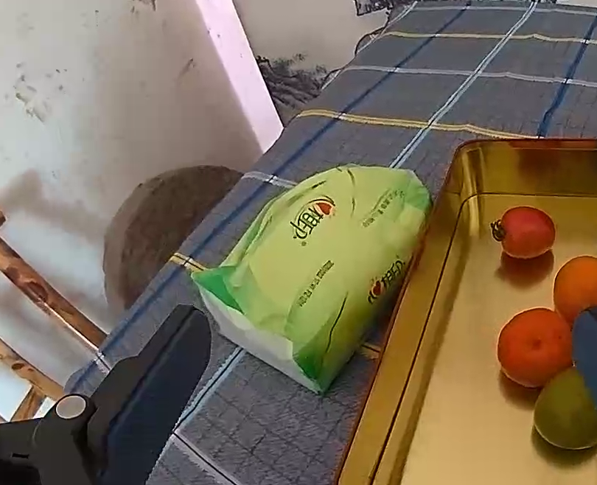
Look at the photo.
From where the picture was taken, the packet at [320, 263] is about 23.8 cm away.
In camera coordinates, the surface at [229, 76] has a depth of 105.6 cm.
Depth comparison of the surface at [281, 21] and the surface at [201, 264]: the farther is the surface at [281, 21].
Measured point to point, the surface at [37, 1] and the packet at [320, 263] are 78.4 cm apart.
The surface at [41, 230] appears at a camera distance of 76.7 cm.
The surface at [417, 315] and the surface at [37, 1] differ in depth, and the closer of them is the surface at [417, 315].
